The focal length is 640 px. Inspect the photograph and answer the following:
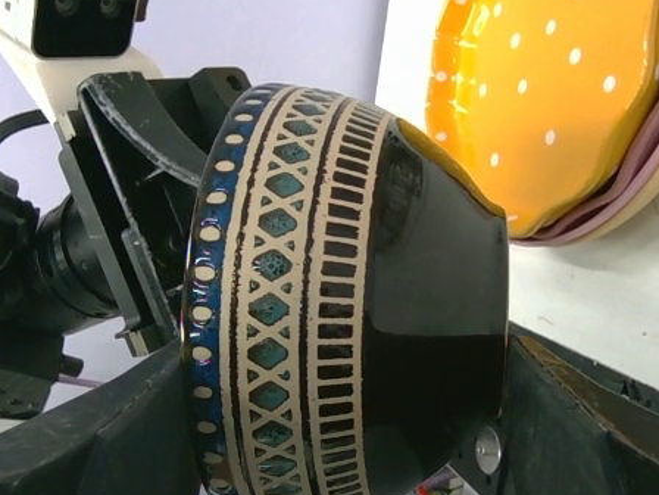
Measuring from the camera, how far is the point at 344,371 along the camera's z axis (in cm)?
11.5

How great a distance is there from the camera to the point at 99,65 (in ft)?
0.84

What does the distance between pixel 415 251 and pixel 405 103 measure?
53.6 centimetres

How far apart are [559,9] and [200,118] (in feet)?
0.63

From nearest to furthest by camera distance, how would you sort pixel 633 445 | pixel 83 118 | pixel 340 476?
pixel 633 445
pixel 340 476
pixel 83 118

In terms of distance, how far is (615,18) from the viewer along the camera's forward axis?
280mm

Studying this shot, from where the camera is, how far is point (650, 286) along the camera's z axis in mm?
304

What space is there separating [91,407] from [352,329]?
4.4 centimetres

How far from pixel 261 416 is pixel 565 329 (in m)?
0.29

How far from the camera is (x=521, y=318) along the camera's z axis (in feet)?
1.34

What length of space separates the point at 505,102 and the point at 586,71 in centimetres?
6.7

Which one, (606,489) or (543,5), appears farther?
(543,5)

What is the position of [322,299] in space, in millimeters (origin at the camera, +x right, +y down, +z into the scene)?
(-1, 9, 114)

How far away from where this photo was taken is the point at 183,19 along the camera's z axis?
687 millimetres

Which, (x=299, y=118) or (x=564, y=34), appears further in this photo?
(x=564, y=34)

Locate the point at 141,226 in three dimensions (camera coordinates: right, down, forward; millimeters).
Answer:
(-62, -7, 219)

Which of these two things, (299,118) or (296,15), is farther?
(296,15)

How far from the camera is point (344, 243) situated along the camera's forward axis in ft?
0.38

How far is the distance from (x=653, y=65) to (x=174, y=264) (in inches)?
7.91

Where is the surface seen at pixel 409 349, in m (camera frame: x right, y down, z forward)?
(0.015, 0.019, 0.120)

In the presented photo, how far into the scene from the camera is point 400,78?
65.6cm

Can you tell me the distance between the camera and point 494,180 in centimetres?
36.4

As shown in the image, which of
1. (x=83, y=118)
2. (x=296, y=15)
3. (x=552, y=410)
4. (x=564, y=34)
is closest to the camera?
(x=552, y=410)
